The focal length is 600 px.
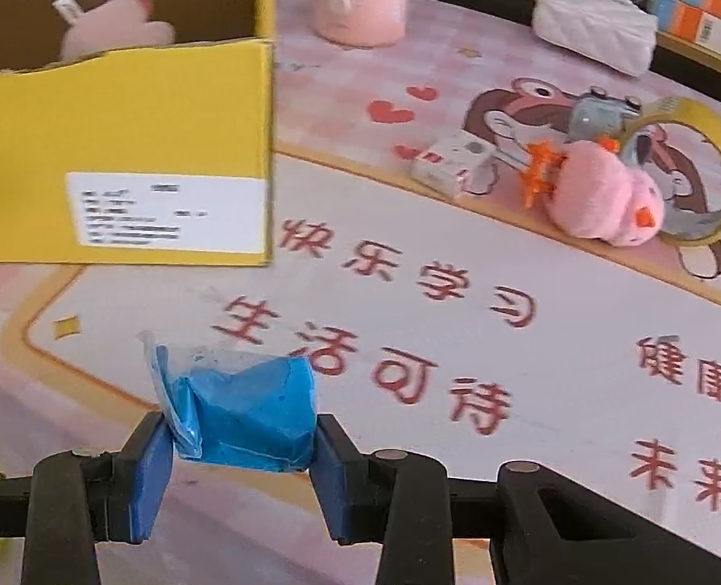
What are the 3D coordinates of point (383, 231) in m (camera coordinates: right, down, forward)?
(0.013, -0.032, 0.320)

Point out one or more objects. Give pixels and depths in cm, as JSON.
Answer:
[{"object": "yellow tape roll", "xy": [702, 170], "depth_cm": 42.8}, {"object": "small white box", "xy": [452, 162], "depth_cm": 34.7}, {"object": "white pouch", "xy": [597, 25], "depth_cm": 50.1}, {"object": "blue plastic-wrapped packet", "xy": [250, 411], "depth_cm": 13.1}, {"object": "pink table mat", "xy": [500, 315], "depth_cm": 28.8}]

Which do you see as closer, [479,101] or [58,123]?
[58,123]

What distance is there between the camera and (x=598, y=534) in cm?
7.7

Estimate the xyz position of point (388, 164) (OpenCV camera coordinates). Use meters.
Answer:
(0.019, -0.078, 0.364)

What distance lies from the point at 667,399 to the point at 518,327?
85 millimetres

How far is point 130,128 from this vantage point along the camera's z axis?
223 millimetres

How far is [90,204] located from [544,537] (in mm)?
239

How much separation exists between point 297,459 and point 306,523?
0.290 feet

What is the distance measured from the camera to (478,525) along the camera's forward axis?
9.1cm

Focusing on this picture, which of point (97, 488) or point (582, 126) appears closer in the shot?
point (97, 488)

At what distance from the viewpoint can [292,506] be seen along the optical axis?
0.208 metres

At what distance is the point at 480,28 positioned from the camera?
558 mm

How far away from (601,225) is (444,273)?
98mm

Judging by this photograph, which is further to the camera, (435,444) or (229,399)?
(435,444)

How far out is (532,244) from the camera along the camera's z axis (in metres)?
0.329

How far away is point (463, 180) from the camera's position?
0.345 metres

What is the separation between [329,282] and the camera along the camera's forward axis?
28.8 centimetres
